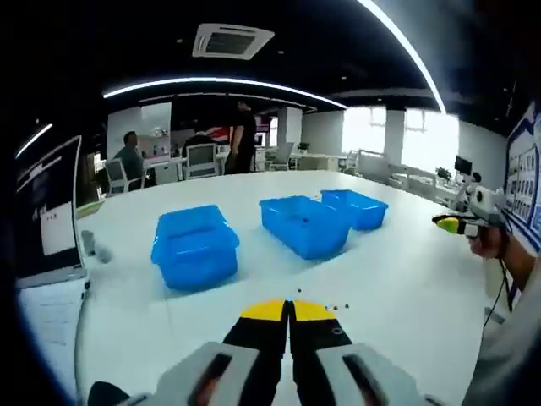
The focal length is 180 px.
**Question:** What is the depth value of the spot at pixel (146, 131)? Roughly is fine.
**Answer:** 2479 mm

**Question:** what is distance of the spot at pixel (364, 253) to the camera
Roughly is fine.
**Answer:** 305 mm

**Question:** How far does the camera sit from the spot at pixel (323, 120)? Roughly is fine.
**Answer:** 5200 mm

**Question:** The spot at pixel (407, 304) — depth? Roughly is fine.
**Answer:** 181 mm

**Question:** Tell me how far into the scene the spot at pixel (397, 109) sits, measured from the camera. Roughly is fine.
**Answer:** 3369 mm

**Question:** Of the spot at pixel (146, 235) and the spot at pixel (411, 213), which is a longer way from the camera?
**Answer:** The spot at pixel (411, 213)

